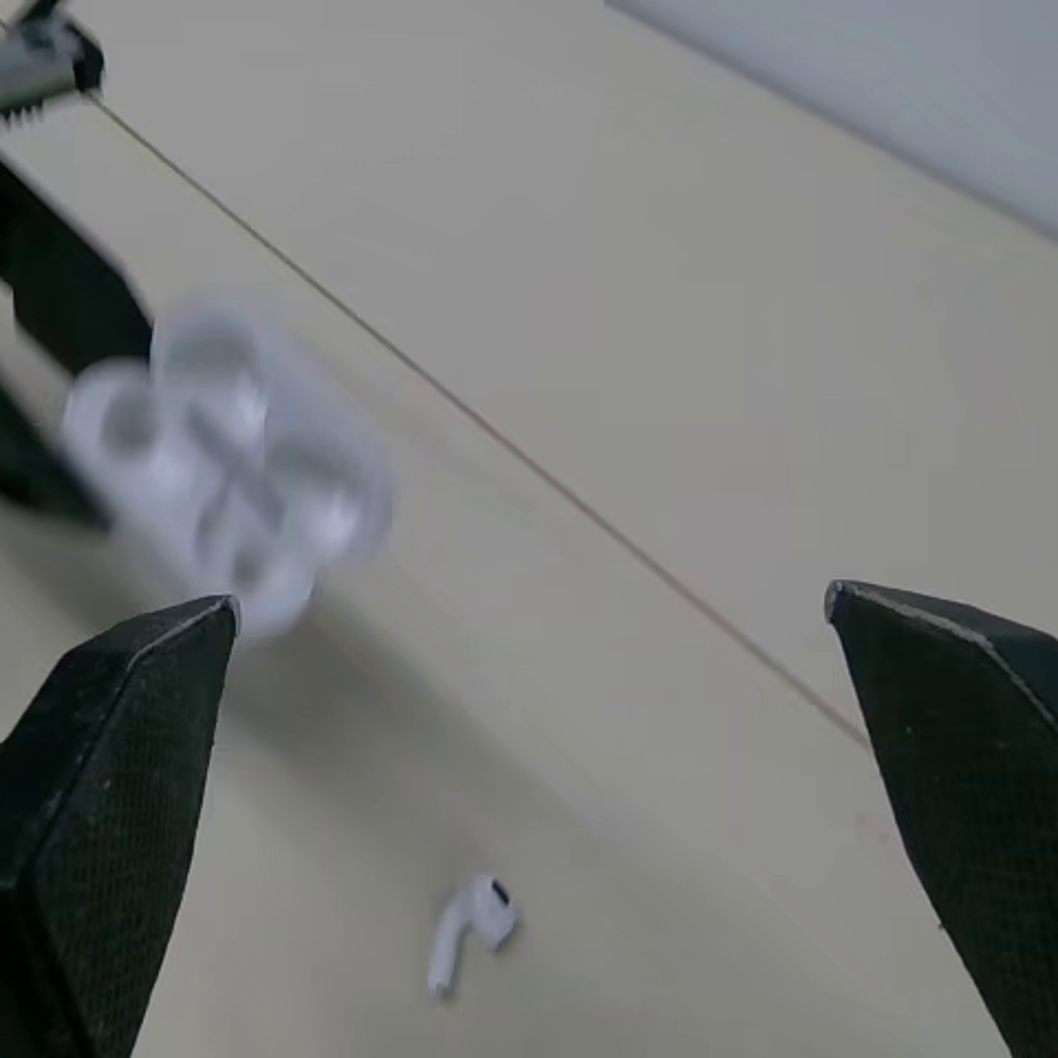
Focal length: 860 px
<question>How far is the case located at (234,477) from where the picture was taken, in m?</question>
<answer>0.150</answer>
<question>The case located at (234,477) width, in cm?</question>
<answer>4.3</answer>
